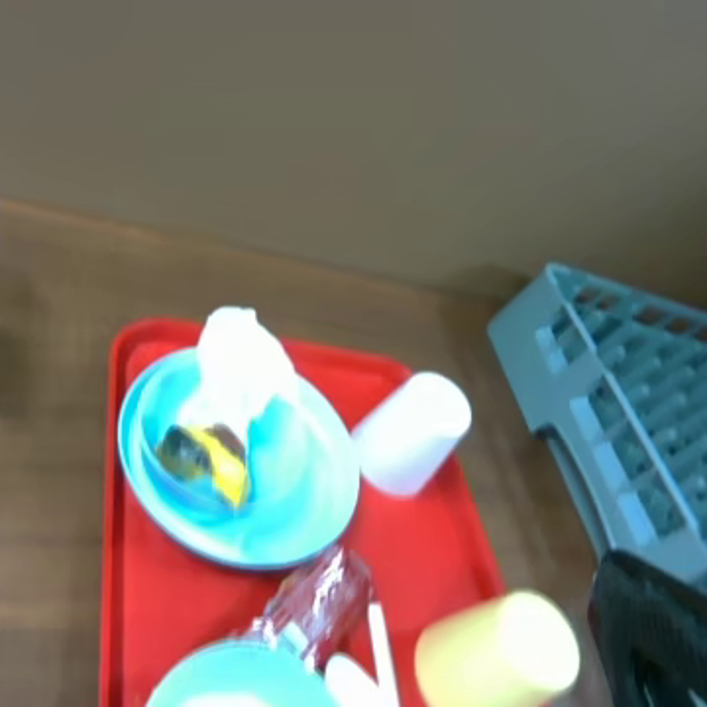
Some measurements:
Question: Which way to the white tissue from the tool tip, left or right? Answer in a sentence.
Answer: The answer is left.

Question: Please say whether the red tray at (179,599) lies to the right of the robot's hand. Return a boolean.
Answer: false

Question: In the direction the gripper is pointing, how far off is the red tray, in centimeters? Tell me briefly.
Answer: Close to 21.4 centimetres.

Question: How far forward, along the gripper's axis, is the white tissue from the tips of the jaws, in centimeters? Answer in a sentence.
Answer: It's 31.6 centimetres.

